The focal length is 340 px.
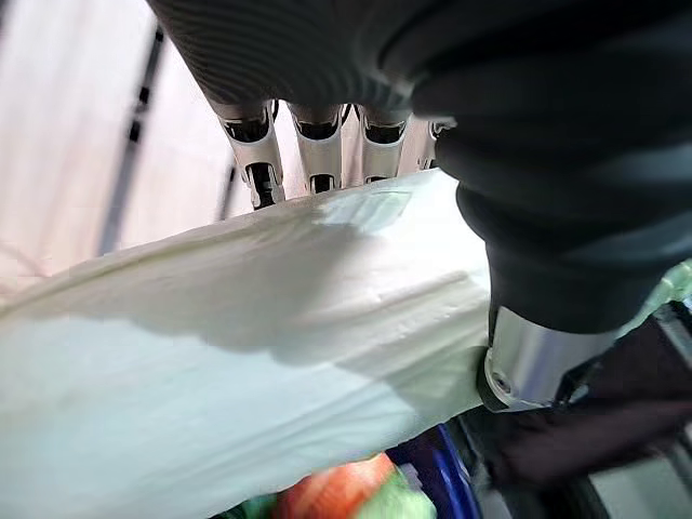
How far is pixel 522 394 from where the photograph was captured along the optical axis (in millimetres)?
84

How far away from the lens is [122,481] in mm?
89

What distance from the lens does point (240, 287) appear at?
0.11 m

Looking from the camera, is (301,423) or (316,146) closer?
(301,423)

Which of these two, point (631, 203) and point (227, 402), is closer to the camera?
point (631, 203)

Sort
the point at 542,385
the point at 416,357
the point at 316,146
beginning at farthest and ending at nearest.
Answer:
the point at 316,146
the point at 416,357
the point at 542,385

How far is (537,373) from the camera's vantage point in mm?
78

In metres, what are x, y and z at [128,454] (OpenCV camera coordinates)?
(-0.059, 0.046, 0.089)

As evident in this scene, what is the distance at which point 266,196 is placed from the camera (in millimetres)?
147

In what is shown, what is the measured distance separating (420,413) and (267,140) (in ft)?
0.35

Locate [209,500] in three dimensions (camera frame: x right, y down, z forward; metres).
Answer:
(-0.042, 0.065, 0.100)

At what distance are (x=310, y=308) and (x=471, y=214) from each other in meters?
0.06

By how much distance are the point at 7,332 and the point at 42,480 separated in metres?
0.04

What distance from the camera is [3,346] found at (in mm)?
99

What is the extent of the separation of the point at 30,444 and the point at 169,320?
4.6 cm

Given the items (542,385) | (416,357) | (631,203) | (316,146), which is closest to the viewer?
(631,203)

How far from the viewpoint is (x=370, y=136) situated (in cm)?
12.9

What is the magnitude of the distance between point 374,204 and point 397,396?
0.07 metres

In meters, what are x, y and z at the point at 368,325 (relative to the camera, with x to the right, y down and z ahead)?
(0.005, 0.014, 0.105)

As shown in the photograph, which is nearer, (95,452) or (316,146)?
(95,452)

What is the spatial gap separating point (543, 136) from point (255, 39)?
0.05 meters

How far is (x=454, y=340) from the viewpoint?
10.7 centimetres

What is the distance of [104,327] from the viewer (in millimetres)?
100
